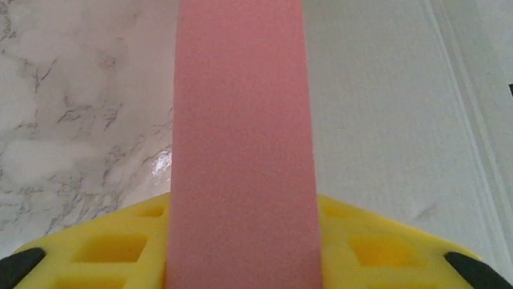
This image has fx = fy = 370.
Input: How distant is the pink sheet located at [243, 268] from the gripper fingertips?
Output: 3.6 cm.
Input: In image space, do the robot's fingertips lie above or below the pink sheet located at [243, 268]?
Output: Above.
